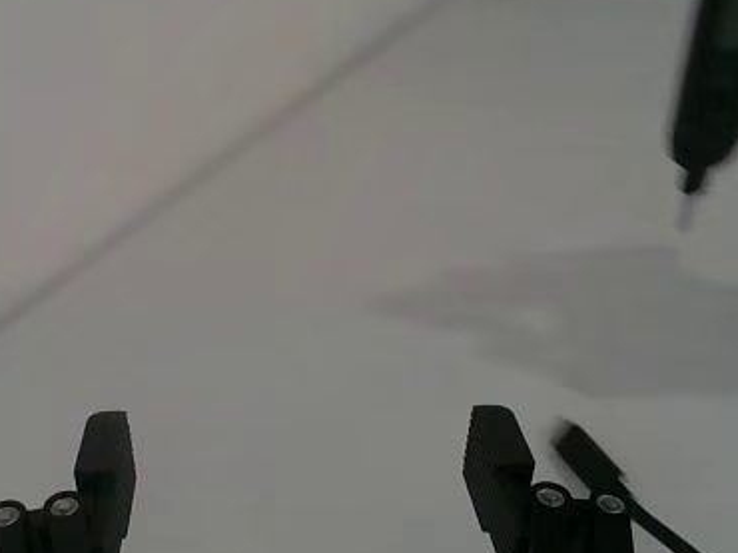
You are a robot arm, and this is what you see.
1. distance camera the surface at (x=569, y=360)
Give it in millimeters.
The depth is 360 millimeters.
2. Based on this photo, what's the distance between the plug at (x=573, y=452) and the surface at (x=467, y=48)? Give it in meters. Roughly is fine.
It comes to 0.50 meters.
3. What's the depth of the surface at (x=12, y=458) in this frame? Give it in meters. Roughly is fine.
About 0.34 meters.
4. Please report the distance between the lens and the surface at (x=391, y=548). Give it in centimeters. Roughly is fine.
About 27 centimeters from the camera.
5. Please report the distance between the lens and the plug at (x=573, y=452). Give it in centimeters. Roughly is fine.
It's roughly 31 centimeters from the lens.
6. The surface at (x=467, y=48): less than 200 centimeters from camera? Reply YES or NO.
YES.
